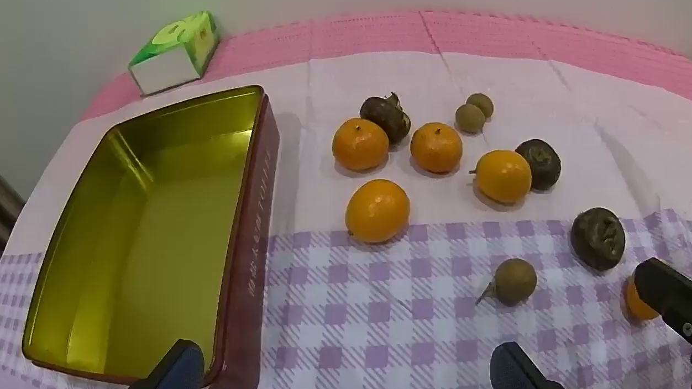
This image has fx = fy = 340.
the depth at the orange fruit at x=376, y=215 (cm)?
19.9
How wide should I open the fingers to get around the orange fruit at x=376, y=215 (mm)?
41
